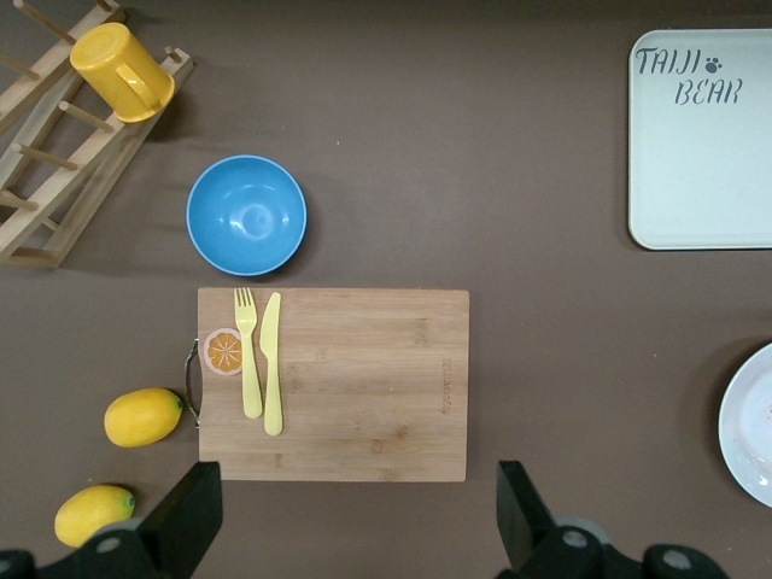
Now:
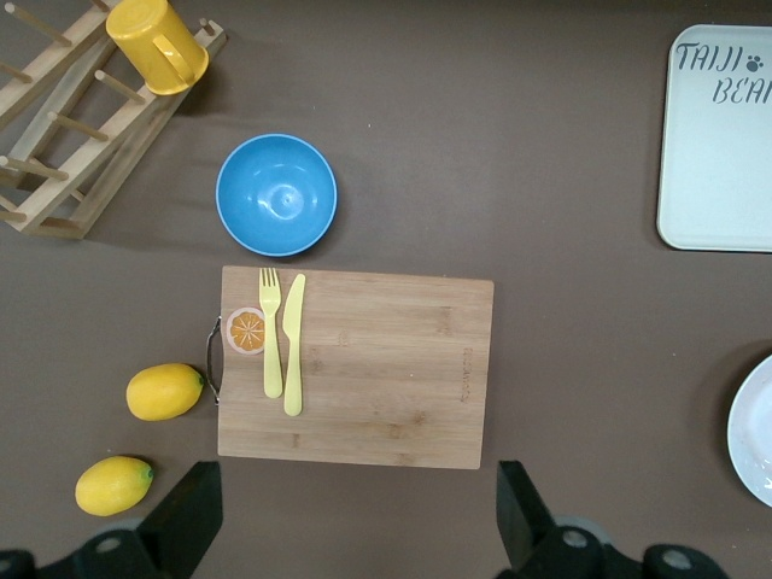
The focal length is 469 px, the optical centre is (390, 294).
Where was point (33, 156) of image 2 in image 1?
[6, 188]
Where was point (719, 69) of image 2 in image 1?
[679, 72]
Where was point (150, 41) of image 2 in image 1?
[113, 71]
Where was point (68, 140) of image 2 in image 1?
[39, 171]
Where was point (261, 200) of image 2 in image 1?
[233, 221]
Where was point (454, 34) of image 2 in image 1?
[416, 50]
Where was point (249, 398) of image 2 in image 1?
[229, 420]
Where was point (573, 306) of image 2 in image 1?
[550, 312]
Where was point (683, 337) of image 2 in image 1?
[663, 337]
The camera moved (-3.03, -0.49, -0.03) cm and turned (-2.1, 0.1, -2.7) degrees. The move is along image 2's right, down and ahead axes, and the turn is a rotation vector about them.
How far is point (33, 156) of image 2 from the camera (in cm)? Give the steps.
In image 1: (6, 188)
Lens distortion: small
Corrected for the turn = (6, 188) rotated by (2.1, -0.1, 2.7) degrees = (7, 151)
Disparity in x = 7 − 33 = -26 px
Pixels from centre = 7 − 390 = -383 px
Depth = (focal length × move right − pixels from centre × move ahead) / disparity = (469 × (-3.03) − (-383) × (-0.03)) / (-26) = (-1421.07 − 11.49) / (-26) = -1432.56 / (-26) = 55.1 cm
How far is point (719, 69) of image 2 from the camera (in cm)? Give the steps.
In image 1: (679, 72)
Lens distortion: small
Corrected for the turn = (679, 72) rotated by (2.1, -0.1, 2.7) degrees = (694, 65)
Disparity in x = 694 − 719 = -25 px
Pixels from centre = 694 − 390 = 304 px
Depth = (focal length × move right − pixels from centre × move ahead) / disparity = (469 × (-3.03) − 304 × (-0.03)) / (-25) = (-1421.07 − (-9.12)) / (-25) = -1411.95 / (-25) = 56.5 cm
